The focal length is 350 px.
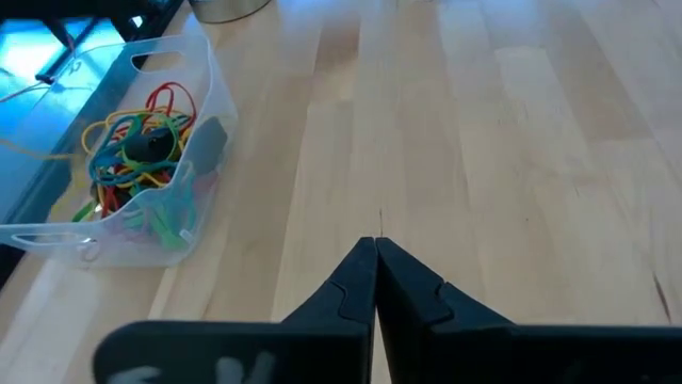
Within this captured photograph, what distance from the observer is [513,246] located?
0.741 ft

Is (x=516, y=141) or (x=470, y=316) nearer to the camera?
(x=470, y=316)

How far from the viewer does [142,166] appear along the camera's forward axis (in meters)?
0.273

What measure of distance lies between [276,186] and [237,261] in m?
0.070

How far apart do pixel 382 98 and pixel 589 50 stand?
0.645 ft

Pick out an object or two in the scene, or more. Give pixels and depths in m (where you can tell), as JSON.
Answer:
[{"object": "bin", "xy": [203, 149], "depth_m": 0.284}, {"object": "bands", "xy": [139, 144]}]

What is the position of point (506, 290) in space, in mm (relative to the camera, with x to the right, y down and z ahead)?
(100, 58, 211)

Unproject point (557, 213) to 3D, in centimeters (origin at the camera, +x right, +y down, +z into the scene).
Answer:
(14.5, 1.2, 23.3)

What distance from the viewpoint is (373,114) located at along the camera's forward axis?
1.044 feet

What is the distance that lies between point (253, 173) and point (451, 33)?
25.7 cm

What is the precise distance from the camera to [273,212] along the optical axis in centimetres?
27.5

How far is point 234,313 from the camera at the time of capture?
0.233 metres

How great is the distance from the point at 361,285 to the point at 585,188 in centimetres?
23.6

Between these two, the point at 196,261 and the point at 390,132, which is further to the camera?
the point at 390,132

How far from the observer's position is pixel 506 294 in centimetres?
21.0

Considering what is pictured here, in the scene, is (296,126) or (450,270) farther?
(296,126)

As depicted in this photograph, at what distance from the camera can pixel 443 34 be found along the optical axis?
0.369 m

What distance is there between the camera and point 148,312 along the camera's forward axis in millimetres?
245
